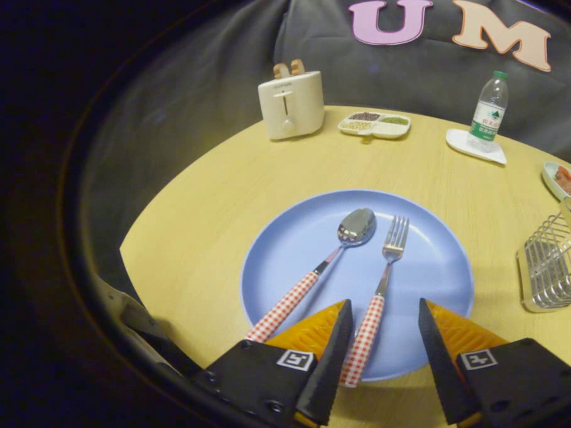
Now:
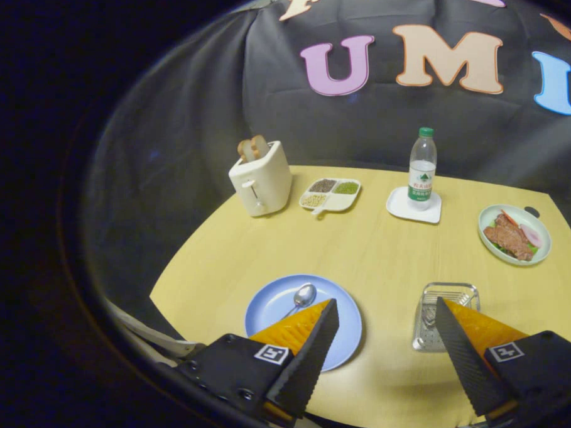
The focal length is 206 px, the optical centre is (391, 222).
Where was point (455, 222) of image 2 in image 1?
[520, 170]
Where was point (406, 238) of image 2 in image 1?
[476, 173]
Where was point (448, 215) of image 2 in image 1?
[512, 162]
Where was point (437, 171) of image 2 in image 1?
hidden
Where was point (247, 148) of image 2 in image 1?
[284, 68]
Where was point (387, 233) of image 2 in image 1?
[453, 165]
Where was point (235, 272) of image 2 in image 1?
[238, 198]
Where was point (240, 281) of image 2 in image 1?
[245, 209]
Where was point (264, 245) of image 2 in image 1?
[287, 166]
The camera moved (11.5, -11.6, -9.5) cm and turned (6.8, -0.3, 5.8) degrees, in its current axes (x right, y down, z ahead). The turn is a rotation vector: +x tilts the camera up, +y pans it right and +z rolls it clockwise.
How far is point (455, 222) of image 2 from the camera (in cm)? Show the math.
In image 1: (520, 170)
Lens distortion: too large to triangulate
Estimated depth ≈ 48.8 cm
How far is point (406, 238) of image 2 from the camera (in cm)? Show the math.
In image 1: (476, 173)
Lens distortion: too large to triangulate
Estimated depth ≈ 44.7 cm
